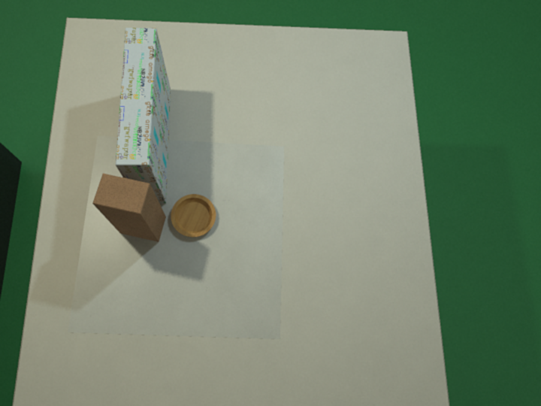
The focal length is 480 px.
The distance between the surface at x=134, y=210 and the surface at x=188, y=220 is 13.9 cm.
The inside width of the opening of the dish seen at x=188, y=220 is 4.9 cm.
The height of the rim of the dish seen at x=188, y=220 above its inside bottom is 0.7 cm.
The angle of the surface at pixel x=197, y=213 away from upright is 90 deg.
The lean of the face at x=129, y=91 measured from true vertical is 90 deg.
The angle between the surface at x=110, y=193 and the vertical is 90 deg.
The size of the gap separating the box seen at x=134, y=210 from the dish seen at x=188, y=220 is 0.7 cm.
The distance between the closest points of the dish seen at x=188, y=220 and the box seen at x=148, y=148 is 1.2 cm.
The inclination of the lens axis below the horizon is 72 deg.
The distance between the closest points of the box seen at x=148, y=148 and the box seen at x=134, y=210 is 1.0 cm.
